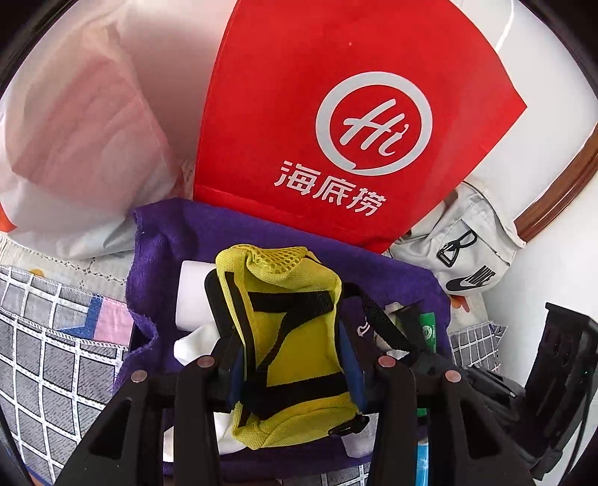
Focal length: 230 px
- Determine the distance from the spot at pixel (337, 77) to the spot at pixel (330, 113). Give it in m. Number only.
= 0.026
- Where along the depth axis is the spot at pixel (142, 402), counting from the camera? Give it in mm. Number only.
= 52
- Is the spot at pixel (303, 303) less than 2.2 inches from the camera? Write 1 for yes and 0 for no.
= 0
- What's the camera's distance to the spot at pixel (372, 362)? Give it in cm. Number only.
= 7.8
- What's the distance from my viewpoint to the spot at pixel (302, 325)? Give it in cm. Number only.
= 11.5
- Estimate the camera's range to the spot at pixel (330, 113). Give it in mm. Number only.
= 123
